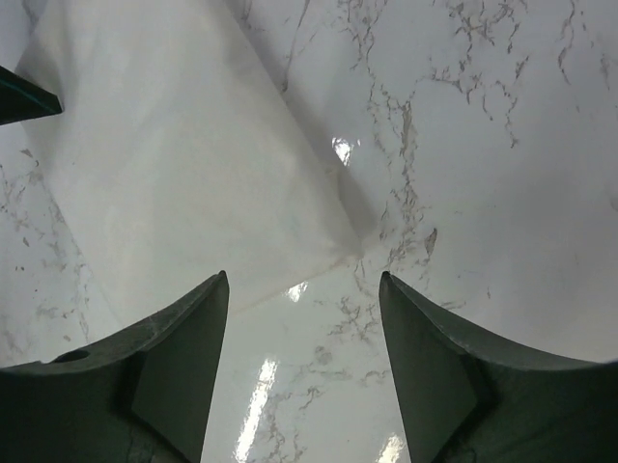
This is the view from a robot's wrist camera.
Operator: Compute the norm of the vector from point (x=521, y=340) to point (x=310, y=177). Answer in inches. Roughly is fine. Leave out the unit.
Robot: 6
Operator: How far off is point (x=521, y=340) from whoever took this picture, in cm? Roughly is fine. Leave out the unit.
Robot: 20
